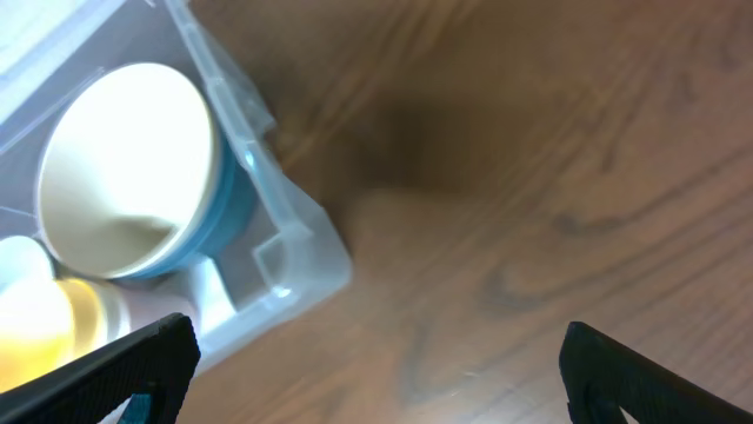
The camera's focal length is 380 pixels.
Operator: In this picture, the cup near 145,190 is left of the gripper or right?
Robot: Left
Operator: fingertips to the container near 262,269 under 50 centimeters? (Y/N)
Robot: Y
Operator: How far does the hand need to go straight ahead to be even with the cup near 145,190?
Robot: Around 0.254 meters
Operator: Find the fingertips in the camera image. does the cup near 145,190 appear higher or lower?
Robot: Higher
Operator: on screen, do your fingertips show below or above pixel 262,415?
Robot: Above
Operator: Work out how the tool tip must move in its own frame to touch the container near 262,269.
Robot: Left: 0.097 meters; down: 0.114 meters; forward: 0.209 meters
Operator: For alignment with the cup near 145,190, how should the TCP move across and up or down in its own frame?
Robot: Left: 0.213 meters; down: 0.058 meters
